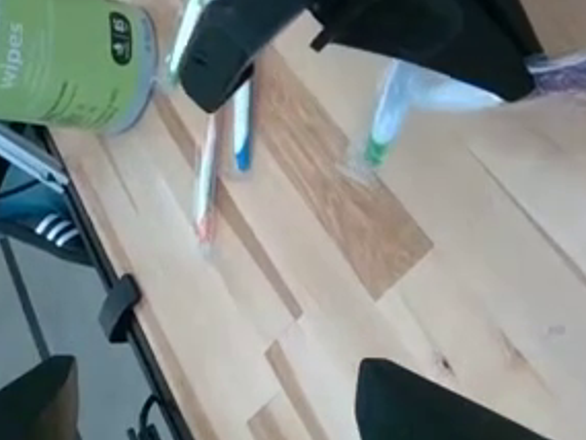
the spot at (276,157) camera range (centimetres)	44
depth reading for the spot at (379,297) (centimetres)	38
deeper of the spot at (101,344) and the spot at (498,177)	spot at (101,344)
camera-to-spot at (56,325) distance (centimetres)	237
